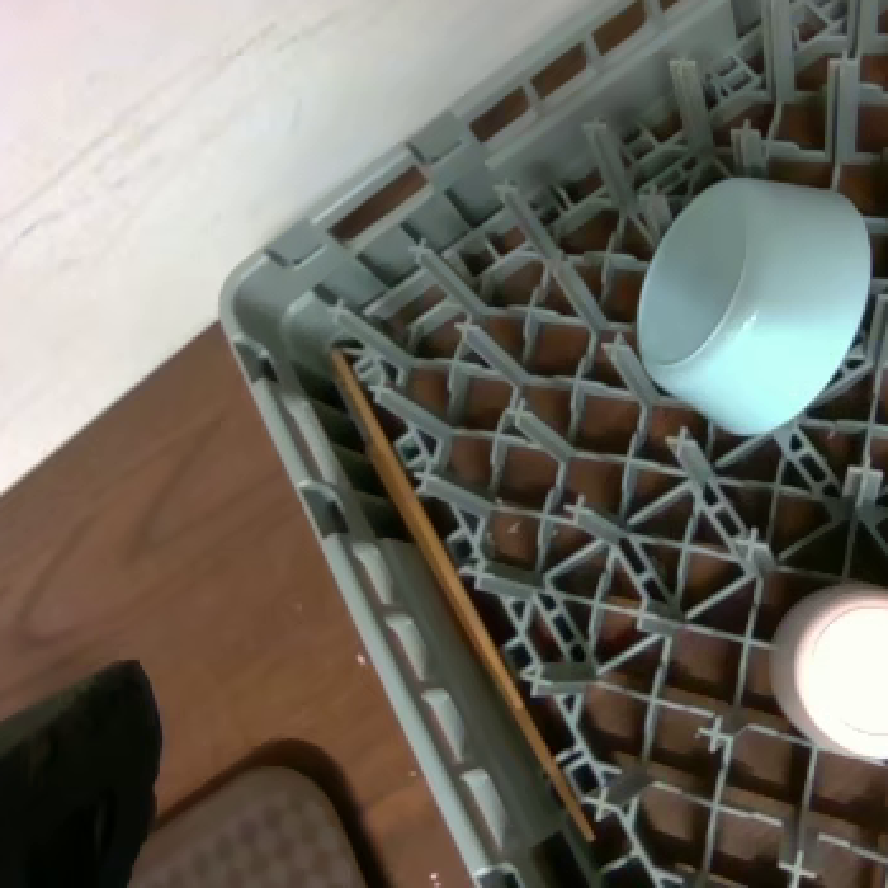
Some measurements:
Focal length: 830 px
Aim at the grey rack @ (841, 79) image vertical direction: up
the grey rack @ (841, 79) forward offset from fingertips along the tool axis (centimeters): 34
sideways offset of the grey rack @ (841, 79) from fingertips (centimeters): 14 to the right
